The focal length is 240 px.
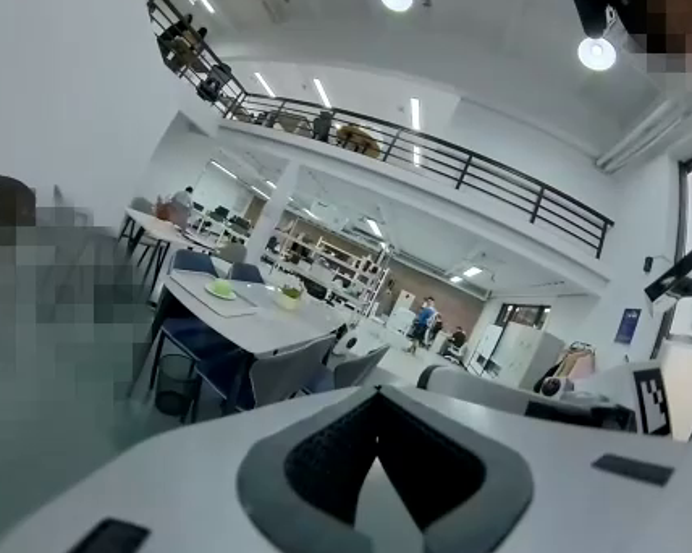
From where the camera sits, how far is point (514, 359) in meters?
3.719

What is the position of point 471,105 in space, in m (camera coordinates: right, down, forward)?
(2.327, -3.293, 3.733)

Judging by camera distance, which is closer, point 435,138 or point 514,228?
point 514,228

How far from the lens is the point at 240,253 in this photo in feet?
9.620

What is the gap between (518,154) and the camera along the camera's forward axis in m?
3.390

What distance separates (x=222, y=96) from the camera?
4.707 m

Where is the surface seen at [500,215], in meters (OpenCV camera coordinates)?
(2.220, -0.884, 3.074)

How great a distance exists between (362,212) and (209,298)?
17.302 feet

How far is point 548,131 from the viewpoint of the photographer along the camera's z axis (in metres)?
3.195

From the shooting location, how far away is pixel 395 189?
3577 mm

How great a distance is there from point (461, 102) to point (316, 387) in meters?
5.255

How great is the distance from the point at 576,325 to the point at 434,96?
18.145 ft

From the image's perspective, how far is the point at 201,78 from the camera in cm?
407.8

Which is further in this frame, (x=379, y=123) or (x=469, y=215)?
(x=379, y=123)

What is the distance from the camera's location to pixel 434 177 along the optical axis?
3714 millimetres

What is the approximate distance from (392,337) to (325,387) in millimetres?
5099

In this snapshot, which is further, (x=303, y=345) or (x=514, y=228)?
(x=514, y=228)

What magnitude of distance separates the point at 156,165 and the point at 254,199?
3544 mm

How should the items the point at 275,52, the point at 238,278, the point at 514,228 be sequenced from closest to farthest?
1. the point at 238,278
2. the point at 514,228
3. the point at 275,52

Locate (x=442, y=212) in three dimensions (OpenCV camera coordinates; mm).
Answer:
(1409, -950, 3369)

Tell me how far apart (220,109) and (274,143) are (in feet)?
7.043

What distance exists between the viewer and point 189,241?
1.943m

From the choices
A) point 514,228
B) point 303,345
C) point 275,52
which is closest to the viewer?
point 303,345
